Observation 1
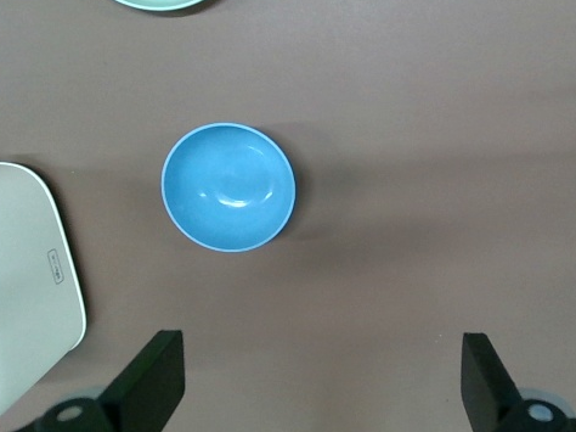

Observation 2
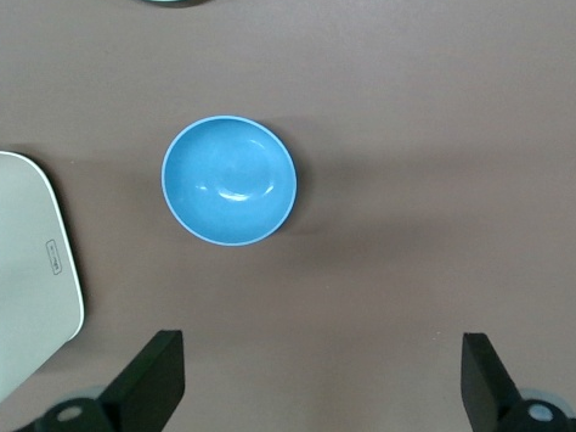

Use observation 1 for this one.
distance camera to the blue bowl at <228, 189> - 509 millimeters
